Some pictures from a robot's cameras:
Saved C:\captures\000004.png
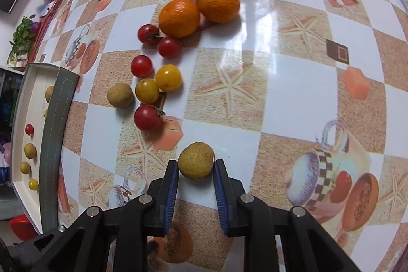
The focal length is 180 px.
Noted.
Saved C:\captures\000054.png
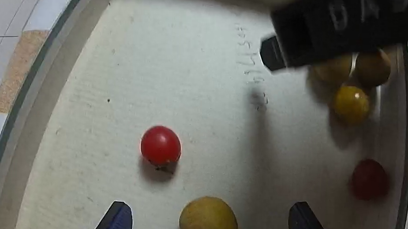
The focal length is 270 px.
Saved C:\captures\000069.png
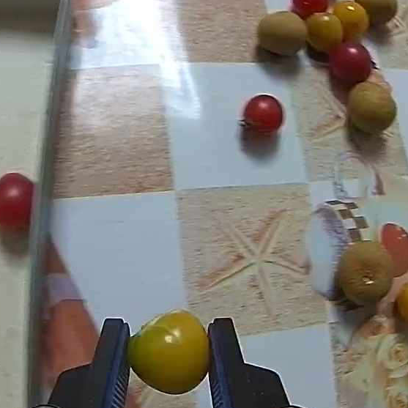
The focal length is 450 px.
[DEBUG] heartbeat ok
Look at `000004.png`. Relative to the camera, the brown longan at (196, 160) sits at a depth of 0.11 m.
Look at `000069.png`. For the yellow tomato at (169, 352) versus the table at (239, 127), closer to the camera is the yellow tomato.
